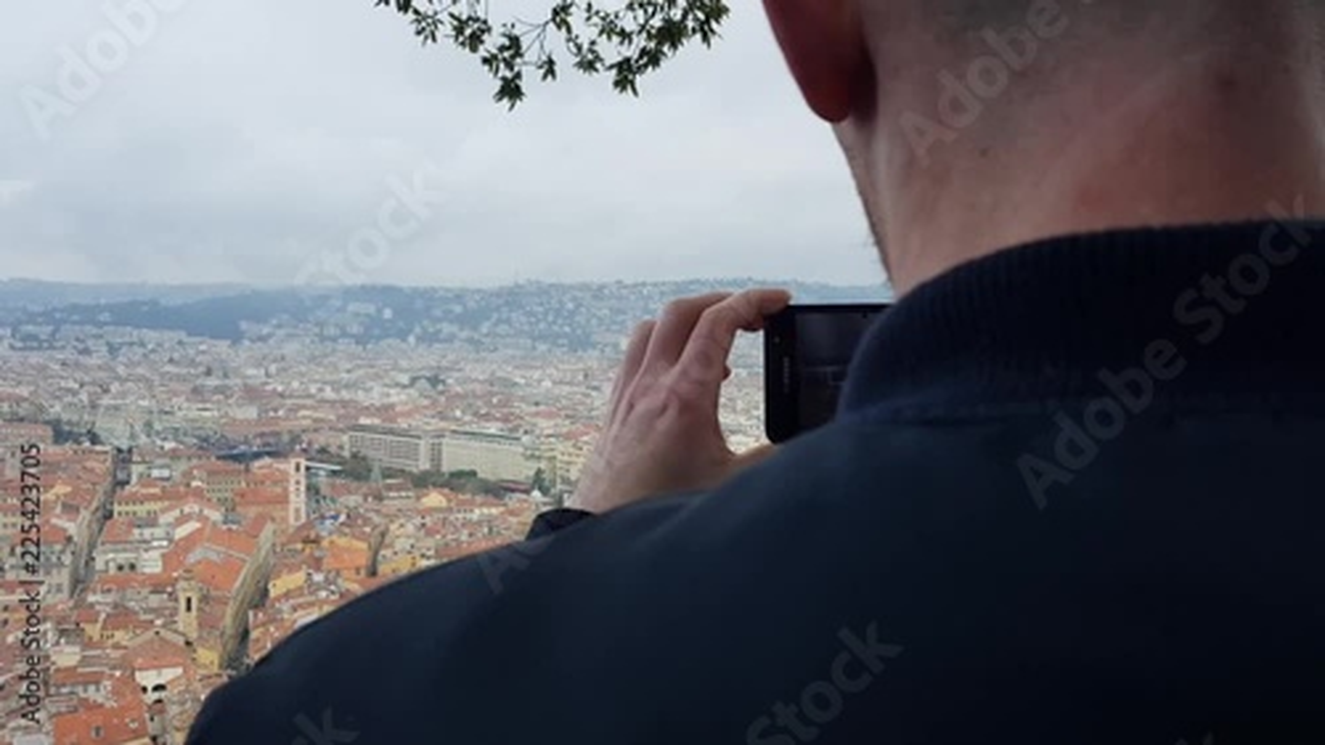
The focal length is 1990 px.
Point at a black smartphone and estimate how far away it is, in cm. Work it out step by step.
Pixel: (809, 364)
Edge pixels: (769, 438), (841, 306)
Span in pixels = √((841 − 769)² + (438 − 306)²) = 150 px
Actual span ≈ 8.0 cm
Distance from the camera = focal length × actual span ÷ span in pixels = 1990 × 8.0 ÷ 150 = 106.1 cm
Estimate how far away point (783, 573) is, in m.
0.670
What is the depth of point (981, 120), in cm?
72.6
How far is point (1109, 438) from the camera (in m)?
0.667
